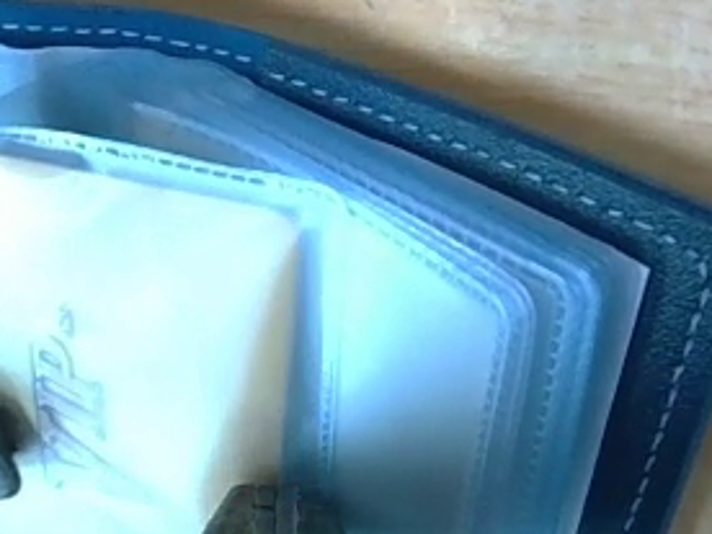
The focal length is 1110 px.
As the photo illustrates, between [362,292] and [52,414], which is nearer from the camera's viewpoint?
[362,292]

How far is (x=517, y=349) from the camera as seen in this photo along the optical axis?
0.114 meters

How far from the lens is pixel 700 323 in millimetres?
106

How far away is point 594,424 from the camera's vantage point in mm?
115

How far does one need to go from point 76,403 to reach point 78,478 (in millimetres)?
13

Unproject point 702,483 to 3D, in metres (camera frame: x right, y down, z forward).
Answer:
(0.037, 0.023, 0.118)

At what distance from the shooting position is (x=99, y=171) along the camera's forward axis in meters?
0.134

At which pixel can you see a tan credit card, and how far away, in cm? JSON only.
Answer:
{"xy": [101, 357], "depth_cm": 14.1}

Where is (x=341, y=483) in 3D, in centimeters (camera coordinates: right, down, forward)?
(-0.2, 2.8, 13.9)

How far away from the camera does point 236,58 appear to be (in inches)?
5.26

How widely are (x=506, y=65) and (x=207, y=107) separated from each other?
0.036 m

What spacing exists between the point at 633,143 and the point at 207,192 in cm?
4.9

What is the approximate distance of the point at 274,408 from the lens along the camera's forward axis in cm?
14.0

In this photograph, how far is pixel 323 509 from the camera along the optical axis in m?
0.128

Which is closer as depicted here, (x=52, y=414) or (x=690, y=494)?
(x=690, y=494)

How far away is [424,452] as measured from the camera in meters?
0.128

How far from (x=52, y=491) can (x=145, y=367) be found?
0.099 ft
